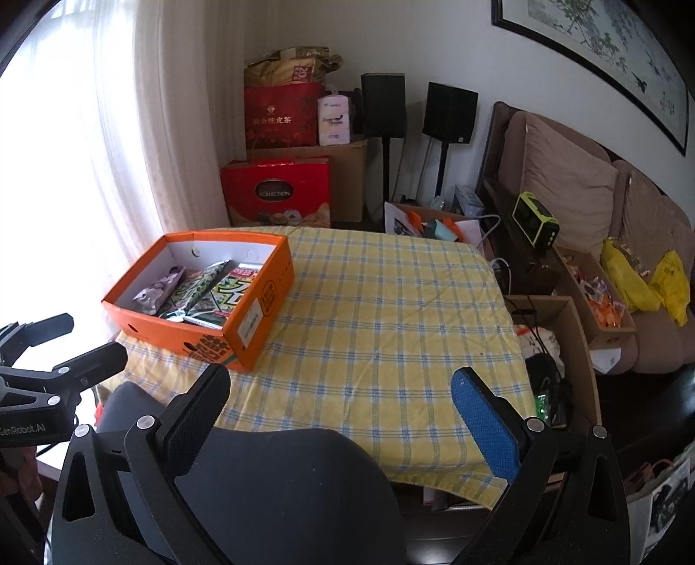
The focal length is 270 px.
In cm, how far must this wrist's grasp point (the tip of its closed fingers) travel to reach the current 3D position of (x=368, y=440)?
14.7

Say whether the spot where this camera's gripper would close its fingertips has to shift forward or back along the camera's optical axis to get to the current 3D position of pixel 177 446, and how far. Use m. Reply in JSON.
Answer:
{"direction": "back", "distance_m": 0.072}

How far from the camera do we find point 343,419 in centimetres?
24.5

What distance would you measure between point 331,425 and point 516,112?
1.192 meters

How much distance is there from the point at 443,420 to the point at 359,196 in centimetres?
72.4

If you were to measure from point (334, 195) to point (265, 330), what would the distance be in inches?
24.19

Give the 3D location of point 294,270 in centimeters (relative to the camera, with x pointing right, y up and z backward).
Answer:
(-7.4, 2.9, -42.4)

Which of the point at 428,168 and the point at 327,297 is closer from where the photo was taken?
the point at 327,297

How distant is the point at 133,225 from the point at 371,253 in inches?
19.20

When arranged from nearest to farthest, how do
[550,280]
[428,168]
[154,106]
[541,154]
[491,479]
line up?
[491,479] → [154,106] → [550,280] → [541,154] → [428,168]

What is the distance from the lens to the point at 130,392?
0.707 ft

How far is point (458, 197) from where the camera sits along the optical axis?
1036 millimetres

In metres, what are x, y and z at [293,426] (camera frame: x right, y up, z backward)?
(-0.046, -0.136, -0.234)

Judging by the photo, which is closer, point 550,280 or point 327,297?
point 327,297

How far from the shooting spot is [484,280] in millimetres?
400

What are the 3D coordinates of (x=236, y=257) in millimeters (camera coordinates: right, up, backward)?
(-165, 48, -396)

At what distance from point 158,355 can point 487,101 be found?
4.389 ft

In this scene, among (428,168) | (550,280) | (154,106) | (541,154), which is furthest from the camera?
(428,168)

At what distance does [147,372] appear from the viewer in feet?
0.888

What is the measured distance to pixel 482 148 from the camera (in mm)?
951

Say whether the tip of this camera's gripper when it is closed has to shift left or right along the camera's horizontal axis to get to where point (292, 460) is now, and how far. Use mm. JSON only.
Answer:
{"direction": "left", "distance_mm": 40}

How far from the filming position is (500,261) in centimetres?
62.8

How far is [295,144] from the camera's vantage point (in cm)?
72.2

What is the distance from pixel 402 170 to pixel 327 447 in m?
1.132

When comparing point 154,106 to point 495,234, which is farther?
point 495,234

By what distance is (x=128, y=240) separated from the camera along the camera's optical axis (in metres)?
0.438

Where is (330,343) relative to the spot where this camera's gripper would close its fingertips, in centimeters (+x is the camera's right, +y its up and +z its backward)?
(-1.4, -3.0, -19.0)
